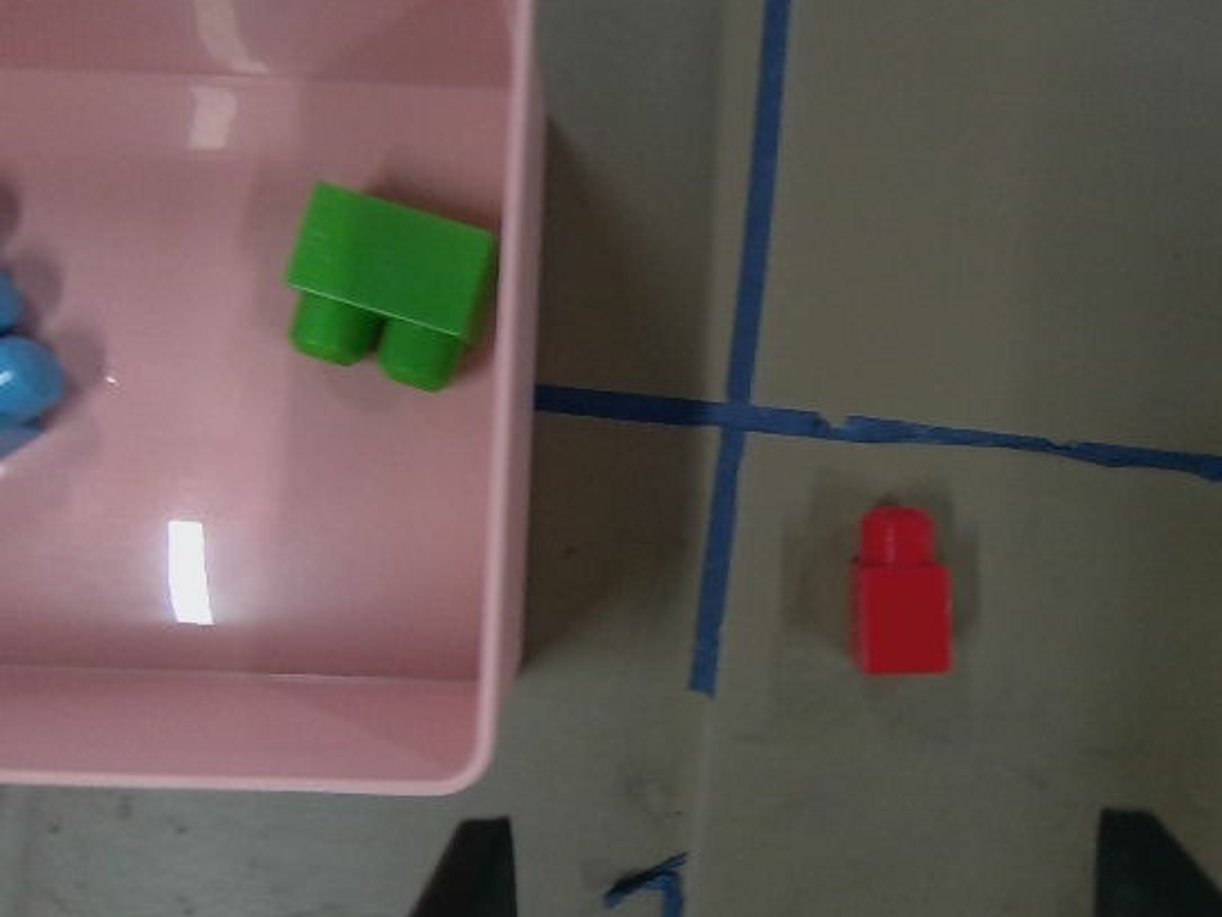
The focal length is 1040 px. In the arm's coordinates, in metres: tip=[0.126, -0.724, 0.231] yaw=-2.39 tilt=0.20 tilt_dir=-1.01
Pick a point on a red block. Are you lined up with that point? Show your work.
Red block: pixel (901, 583)
Where the gripper would land: (736, 675)
Error right in the picture ≈ 0.056 m
Error up in the picture ≈ 0.034 m
Picture right, in the arm's axes = (cos(yaw), sin(yaw)) = (cos(-2.39), sin(-2.39)) = (-0.731, -0.683)
Picture up, in the arm's axes = (-sin(yaw), cos(yaw)) = (0.683, -0.731)
Move = error right × picture right + error up × picture up = 0.056 × (-0.731, -0.683) + 0.034 × (0.683, -0.731) = (-0.018, -0.063) m
Goal = tip + move = (0.126, -0.724) + (-0.018, -0.063) = (0.108, -0.787) m
Length of the move = √((-0.018)² + (-0.063)²) = 0.066 m
Lined up (within 0.02 m)? 0.066 ≥ 0.02, so no
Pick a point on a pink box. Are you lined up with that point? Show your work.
Pink box: pixel (261, 542)
Where the gripper would land: (736, 675)
Error right in the picture ≈ -0.173 m
Error up in the picture ≈ 0.052 m
Picture right, in the arm's axes = (cos(yaw), sin(yaw)) = (cos(-2.39), sin(-2.39)) = (-0.731, -0.683)
Picture up, in the arm's axes = (-sin(yaw), cos(yaw)) = (0.683, -0.731)
Move = error right × picture right + error up × picture up = -0.173 × (-0.731, -0.683) + 0.052 × (0.683, -0.731) = (0.162, 0.080) m
Goal = tip + move = (0.126, -0.724) + (0.162, 0.080) = (0.288, -0.644) m
Length of the move = √(0.162² + 0.080²) = 0.181 m
Lined up (within 0.02 m)? 0.181 ≥ 0.02, so no
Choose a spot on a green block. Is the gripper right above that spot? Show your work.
Green block: pixel (396, 277)
Where the gripper would land: (736, 675)
Error right in the picture ≈ -0.113 m
Error up in the picture ≈ 0.140 m
Picture right, in the arm's axes = (cos(yaw), sin(yaw)) = (cos(-2.39), sin(-2.39)) = (-0.731, -0.683)
Picture up, in the arm's axes = (-sin(yaw), cos(yaw)) = (0.683, -0.731)
Move = error right × picture right + error up × picture up = -0.113 × (-0.731, -0.683) + 0.140 × (0.683, -0.731) = (0.178, -0.025) m
Goal = tip + move = (0.126, -0.724) + (0.178, -0.025) = (0.304, -0.749) m
Length of the move = √(0.178² + (-0.025)²) = 0.180 m
Lined up (within 0.02 m)? 0.180 ≥ 0.02, so no
